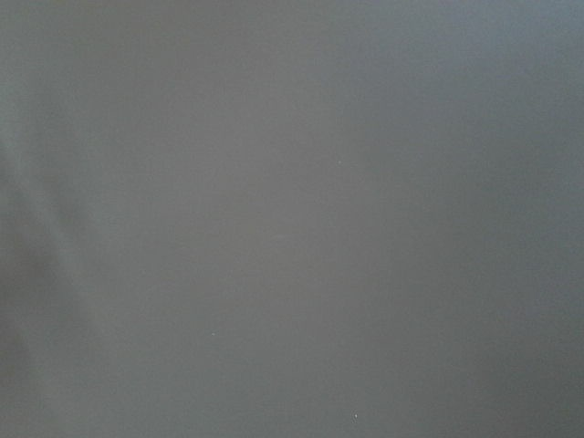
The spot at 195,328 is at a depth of 277 millimetres.
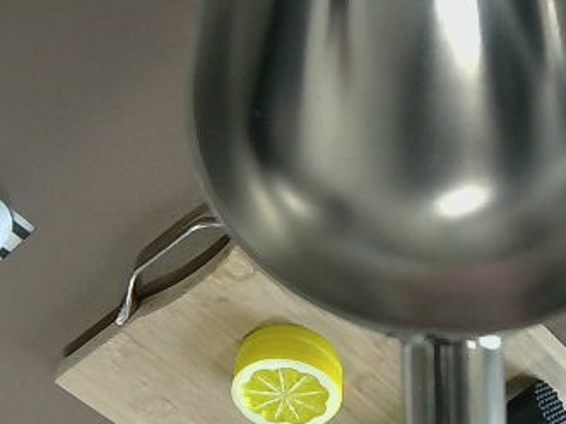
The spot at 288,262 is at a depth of 120 millimetres.
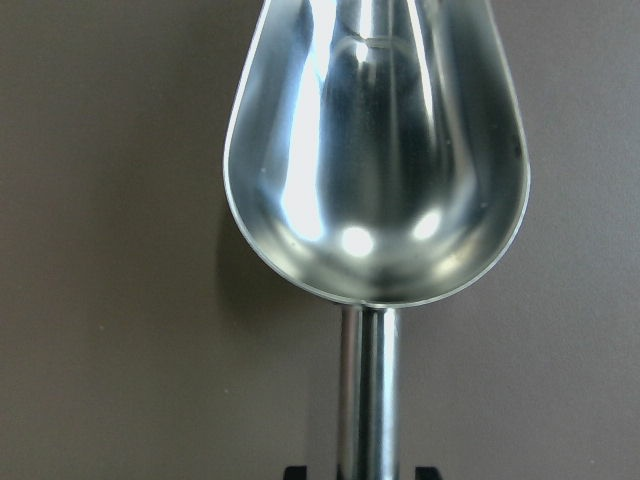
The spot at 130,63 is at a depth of 190 millimetres.
